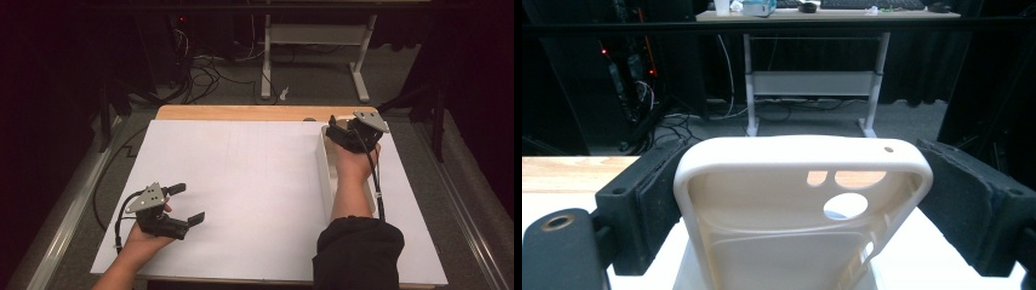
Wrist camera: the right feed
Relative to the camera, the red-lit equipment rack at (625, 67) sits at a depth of 158 cm.
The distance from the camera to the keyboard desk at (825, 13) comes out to 105 cm.
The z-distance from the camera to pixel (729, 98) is 178 cm.
